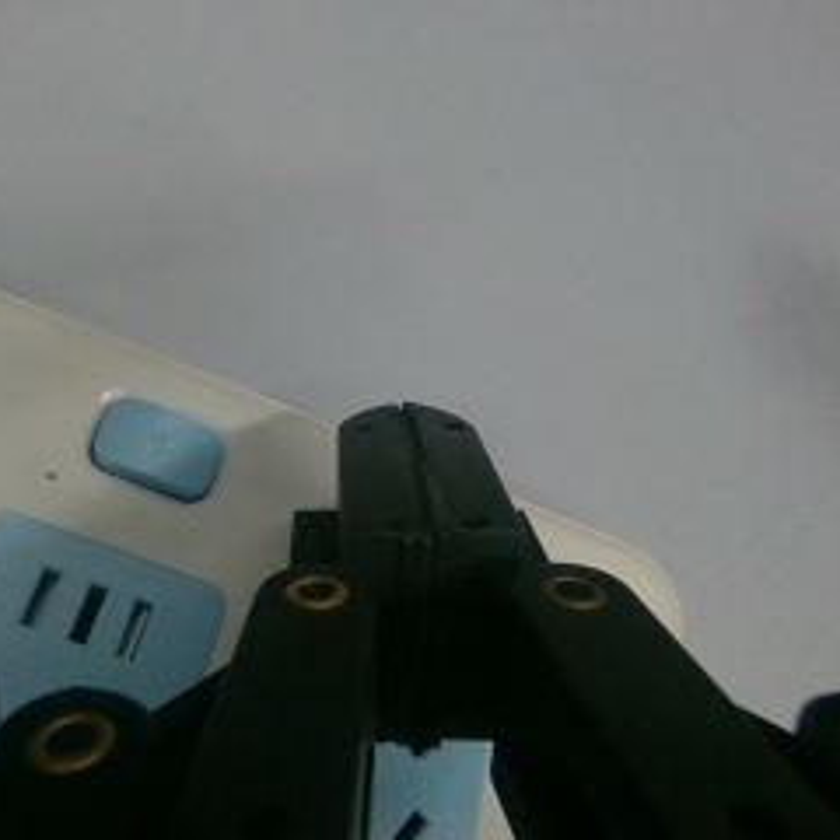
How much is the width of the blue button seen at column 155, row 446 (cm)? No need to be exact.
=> 1 cm
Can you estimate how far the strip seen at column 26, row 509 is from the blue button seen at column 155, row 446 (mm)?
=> 20 mm
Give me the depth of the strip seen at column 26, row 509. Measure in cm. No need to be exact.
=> 10 cm
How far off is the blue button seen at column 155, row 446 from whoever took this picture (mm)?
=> 111 mm
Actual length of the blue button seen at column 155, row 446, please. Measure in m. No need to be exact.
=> 0.02 m
